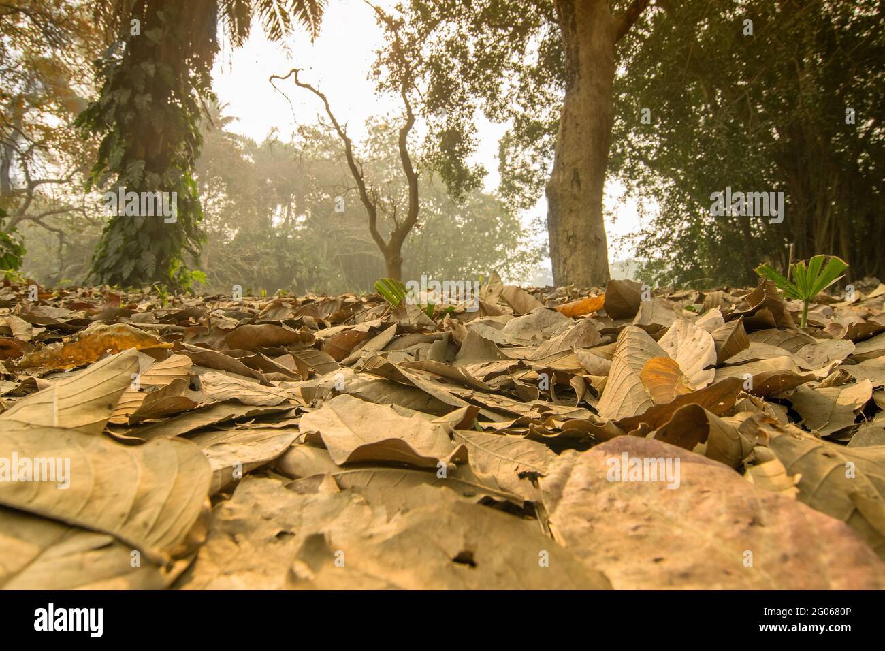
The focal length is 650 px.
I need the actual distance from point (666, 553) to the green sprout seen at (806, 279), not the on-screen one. 411 mm
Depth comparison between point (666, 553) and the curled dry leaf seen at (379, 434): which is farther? the curled dry leaf seen at (379, 434)
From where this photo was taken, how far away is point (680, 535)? 436 mm
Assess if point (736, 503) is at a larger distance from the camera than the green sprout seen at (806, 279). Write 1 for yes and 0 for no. 0
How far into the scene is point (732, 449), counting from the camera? 478 mm
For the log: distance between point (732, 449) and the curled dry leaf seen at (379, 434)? 265 mm
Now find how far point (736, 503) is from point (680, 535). 45 mm
